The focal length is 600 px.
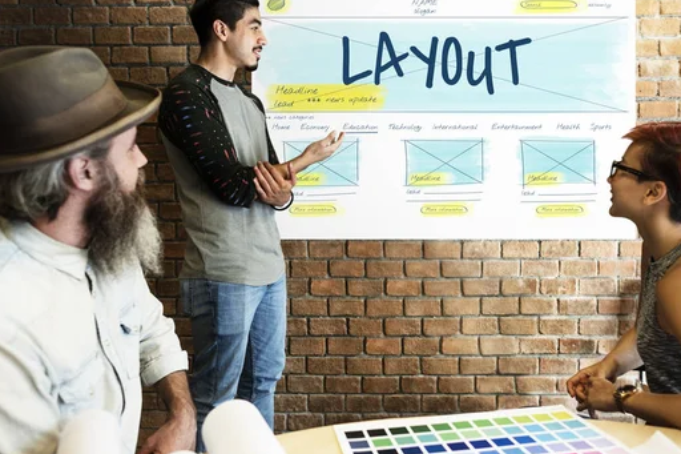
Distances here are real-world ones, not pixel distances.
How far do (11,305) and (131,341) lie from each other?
1.22 feet

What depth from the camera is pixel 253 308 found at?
219cm

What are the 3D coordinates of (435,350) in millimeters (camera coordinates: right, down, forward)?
(452, 586, 2820)

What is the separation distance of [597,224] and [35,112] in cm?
245

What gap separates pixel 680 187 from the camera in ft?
4.84

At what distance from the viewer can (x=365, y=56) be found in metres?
2.76

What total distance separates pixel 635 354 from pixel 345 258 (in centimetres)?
140

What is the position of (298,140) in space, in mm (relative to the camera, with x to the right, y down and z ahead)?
(-195, -404, 2782)

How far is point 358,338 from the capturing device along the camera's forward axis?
282 centimetres

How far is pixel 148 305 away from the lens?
152 centimetres

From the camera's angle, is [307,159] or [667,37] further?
[667,37]

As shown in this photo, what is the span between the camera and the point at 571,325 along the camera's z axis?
2787 mm

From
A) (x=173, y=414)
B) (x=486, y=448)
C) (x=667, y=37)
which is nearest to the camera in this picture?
(x=486, y=448)

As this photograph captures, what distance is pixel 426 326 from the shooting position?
2808 mm

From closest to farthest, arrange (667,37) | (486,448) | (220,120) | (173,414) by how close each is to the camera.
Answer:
(486,448) < (173,414) < (220,120) < (667,37)

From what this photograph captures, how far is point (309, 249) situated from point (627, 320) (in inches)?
60.4

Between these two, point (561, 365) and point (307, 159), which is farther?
point (561, 365)

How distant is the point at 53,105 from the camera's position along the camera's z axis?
3.52 feet

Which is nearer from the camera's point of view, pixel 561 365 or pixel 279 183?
pixel 279 183

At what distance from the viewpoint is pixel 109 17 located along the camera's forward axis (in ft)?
9.06

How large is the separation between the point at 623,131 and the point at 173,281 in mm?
2225

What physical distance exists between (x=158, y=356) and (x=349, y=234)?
1394 millimetres

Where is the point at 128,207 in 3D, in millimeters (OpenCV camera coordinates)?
(-453, -43, 1289)
